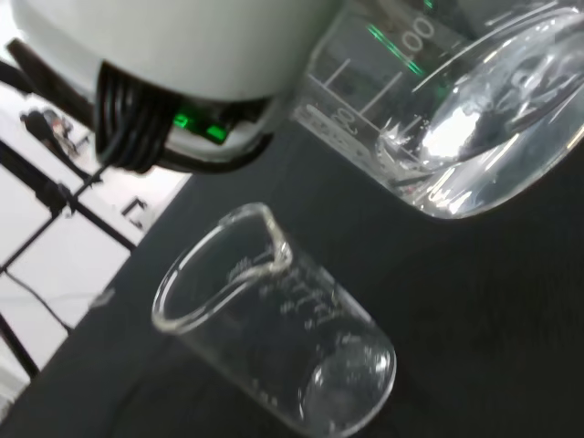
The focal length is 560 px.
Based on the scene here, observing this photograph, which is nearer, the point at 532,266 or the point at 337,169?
the point at 532,266

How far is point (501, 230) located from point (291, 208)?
21.3 centimetres

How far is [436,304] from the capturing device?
280 mm

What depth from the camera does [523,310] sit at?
9.62 inches

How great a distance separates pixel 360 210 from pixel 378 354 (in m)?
0.141

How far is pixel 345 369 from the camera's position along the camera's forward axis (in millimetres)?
280

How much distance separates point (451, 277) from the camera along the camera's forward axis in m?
0.287

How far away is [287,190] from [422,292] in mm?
232

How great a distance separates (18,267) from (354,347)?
1.562 meters

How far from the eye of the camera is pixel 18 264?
161.3 cm

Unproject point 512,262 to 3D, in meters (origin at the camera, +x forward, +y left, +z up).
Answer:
(0.268, -0.104, -0.020)

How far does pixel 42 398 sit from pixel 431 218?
0.403m

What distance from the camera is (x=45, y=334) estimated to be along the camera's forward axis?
1625 millimetres

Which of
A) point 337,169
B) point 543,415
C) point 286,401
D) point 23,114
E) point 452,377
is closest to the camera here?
point 543,415

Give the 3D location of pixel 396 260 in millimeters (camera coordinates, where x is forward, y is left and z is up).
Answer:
(327, -60, -24)

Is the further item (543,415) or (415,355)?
(415,355)

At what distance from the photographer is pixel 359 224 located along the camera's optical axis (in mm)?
382

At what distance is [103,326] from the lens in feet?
1.820

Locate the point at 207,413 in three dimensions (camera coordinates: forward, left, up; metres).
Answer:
(0.339, 0.053, -0.118)

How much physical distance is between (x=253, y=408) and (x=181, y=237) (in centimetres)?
31.1

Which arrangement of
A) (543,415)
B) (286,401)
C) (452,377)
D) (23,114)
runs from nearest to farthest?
1. (543,415)
2. (452,377)
3. (286,401)
4. (23,114)

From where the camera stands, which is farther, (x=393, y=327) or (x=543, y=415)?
(x=393, y=327)

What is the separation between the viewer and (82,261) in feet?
5.751
